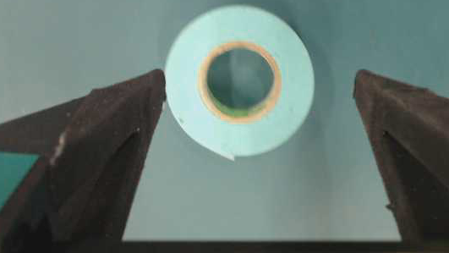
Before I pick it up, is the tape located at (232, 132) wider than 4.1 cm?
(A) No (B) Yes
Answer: B
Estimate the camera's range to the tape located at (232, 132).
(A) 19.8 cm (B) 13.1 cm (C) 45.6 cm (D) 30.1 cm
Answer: A
